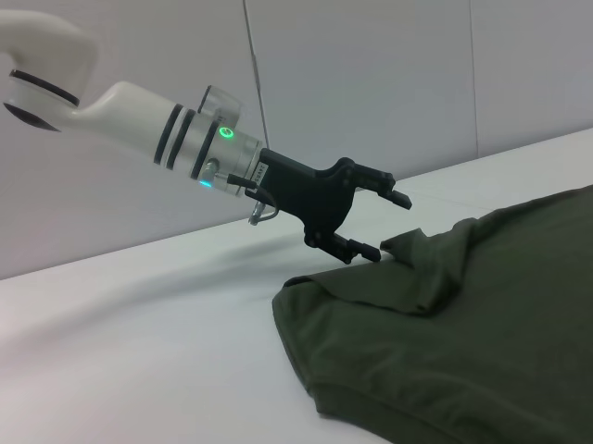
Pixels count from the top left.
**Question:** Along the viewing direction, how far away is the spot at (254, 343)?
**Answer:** 45.4 cm.

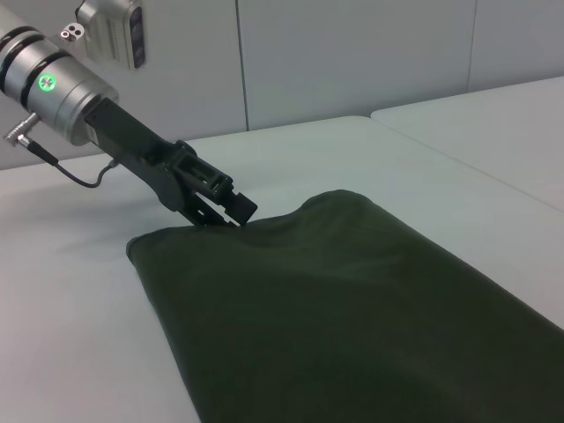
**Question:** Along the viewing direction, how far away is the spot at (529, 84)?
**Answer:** 92.1 cm.

